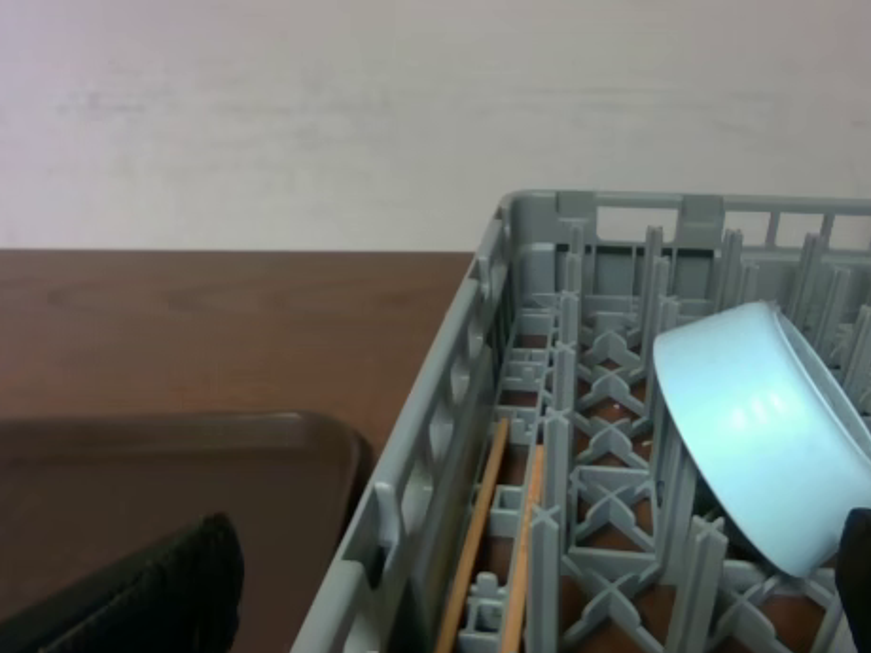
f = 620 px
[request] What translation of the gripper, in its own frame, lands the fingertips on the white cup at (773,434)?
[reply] Right by 0.089 meters, then down by 0.053 meters, then forward by 0.117 meters
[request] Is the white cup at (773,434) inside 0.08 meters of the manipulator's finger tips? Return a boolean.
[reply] False
